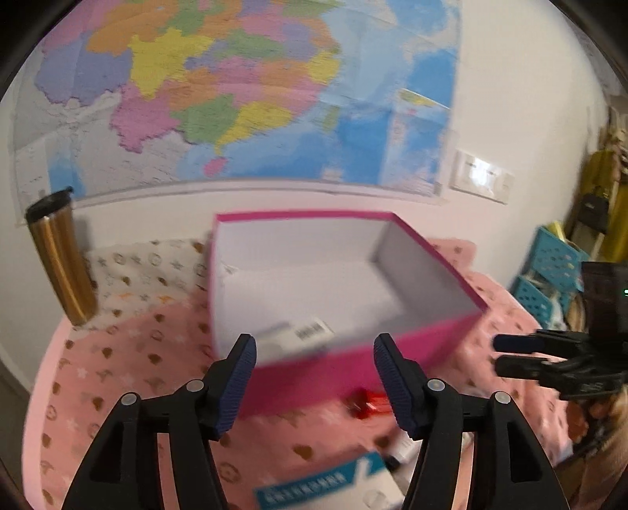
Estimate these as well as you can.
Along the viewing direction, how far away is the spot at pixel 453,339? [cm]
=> approximately 23 centimetres
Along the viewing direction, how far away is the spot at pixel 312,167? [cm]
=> approximately 34 centimetres
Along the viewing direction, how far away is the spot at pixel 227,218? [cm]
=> approximately 31 centimetres
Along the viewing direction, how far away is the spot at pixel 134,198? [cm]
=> approximately 29 centimetres
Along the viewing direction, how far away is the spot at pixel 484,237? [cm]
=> approximately 53 centimetres
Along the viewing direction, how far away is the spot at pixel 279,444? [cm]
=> approximately 18 centimetres
